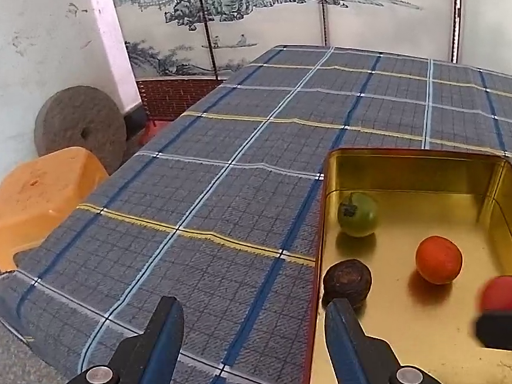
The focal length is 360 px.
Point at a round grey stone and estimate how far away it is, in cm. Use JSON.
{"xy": [81, 129], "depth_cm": 146.3}
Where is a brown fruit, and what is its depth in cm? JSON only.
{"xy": [346, 282], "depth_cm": 23.4}
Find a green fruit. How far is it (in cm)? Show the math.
Pixel: (358, 214)
Edge pixels: (357, 192), (357, 237)
Size in pixels = 237 − 192 = 45 px
Actual size ≈ 3.6 cm
Distance = focal length × actual size ÷ size in pixels = 360 × 3.6 ÷ 45 = 28.8 cm
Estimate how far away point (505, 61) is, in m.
0.752
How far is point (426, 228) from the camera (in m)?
0.287
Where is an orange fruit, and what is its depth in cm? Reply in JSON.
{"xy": [438, 260], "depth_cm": 22.8}
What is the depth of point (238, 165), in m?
0.400
